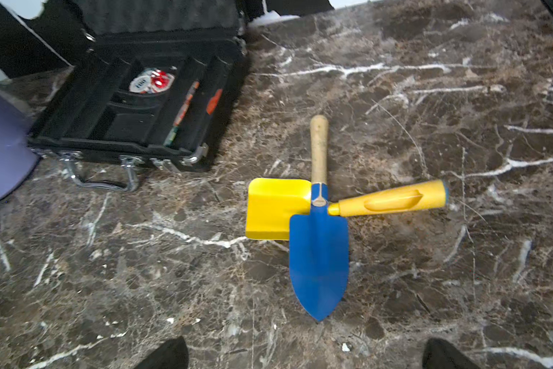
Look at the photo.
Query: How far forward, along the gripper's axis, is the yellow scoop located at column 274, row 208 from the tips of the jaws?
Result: I'd say 175 millimetres.
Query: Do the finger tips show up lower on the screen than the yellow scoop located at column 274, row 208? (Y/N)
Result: Y.
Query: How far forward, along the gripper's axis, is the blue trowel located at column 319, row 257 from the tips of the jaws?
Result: I'd say 133 millimetres.
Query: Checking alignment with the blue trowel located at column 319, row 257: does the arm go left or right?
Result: Going by the photo, right.
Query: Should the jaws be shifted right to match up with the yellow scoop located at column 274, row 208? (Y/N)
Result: N.
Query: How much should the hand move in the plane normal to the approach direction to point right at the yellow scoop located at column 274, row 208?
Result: The gripper should go 33 millimetres to the left and 30 millimetres down.
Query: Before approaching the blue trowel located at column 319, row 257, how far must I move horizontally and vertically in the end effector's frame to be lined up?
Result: To line the gripper up with the blue trowel located at column 319, row 257 in its own frame, it should move 14 millimetres to the right and 59 millimetres down.
